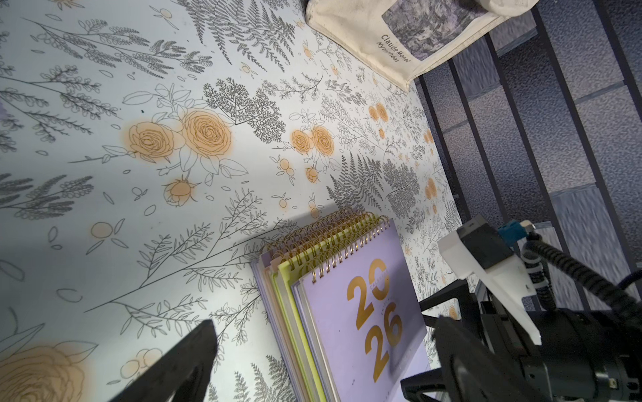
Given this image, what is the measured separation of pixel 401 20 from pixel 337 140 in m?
0.229

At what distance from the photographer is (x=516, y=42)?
560 mm

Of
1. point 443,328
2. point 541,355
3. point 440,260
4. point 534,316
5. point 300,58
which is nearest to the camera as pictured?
point 443,328

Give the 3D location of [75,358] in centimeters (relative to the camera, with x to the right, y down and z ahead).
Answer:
(-12.8, 7.7, 11.6)

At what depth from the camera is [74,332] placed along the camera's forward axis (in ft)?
0.387

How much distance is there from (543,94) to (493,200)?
0.866ft

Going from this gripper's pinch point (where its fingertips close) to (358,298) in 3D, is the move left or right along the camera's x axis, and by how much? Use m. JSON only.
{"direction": "right", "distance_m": 0.030}

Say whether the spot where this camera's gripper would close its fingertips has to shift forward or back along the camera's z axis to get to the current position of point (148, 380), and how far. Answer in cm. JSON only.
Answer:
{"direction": "back", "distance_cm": 3.0}

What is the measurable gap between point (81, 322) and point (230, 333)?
8.4 centimetres

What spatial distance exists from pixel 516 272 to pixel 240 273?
0.219 meters

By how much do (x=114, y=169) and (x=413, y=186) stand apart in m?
0.465

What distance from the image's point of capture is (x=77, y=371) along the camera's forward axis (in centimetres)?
11.6

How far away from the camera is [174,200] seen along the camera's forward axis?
0.165 metres

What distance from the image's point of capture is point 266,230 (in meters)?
0.211

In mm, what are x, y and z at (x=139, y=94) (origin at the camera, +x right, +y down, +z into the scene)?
(-136, -72, 166)

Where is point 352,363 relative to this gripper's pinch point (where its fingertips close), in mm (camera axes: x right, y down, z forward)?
(22, 68, 79)

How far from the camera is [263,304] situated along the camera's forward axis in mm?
191

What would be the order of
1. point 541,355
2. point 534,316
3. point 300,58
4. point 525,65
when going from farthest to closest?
1. point 525,65
2. point 300,58
3. point 534,316
4. point 541,355

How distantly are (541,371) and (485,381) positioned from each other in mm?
156

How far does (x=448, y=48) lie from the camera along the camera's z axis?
1.523 ft

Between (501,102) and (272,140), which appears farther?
(501,102)

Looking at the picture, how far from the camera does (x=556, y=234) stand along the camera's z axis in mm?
563

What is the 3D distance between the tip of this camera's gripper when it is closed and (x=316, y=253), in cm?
10.1

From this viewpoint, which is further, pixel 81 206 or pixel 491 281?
pixel 491 281

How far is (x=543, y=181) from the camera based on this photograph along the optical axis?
56.5cm

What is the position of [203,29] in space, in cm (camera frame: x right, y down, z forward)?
(-11.7, -15.4, 21.8)

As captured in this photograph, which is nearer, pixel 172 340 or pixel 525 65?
pixel 172 340
